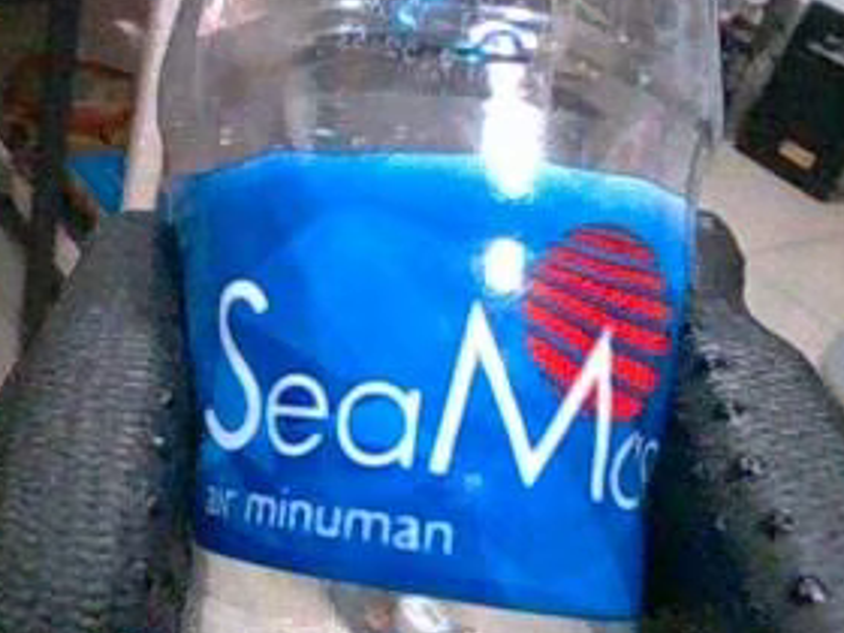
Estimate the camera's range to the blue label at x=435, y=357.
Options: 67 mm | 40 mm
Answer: 67 mm
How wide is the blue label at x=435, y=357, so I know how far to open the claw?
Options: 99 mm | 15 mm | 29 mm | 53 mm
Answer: 29 mm
